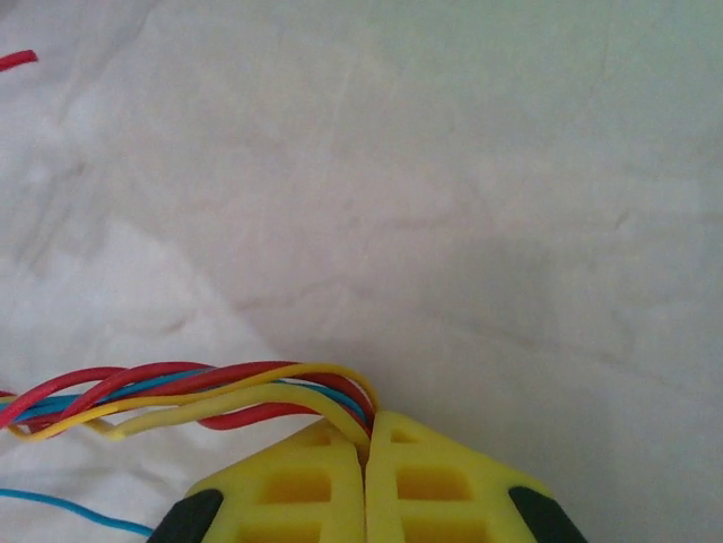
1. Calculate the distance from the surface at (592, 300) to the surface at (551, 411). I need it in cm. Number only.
2.4
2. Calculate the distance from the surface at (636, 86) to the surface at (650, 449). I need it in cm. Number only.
7.2
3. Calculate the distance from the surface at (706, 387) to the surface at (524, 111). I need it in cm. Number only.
6.5
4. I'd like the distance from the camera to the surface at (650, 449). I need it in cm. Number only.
8.6
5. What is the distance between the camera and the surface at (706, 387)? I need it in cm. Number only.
8.4
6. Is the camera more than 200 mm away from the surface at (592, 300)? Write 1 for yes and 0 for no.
0
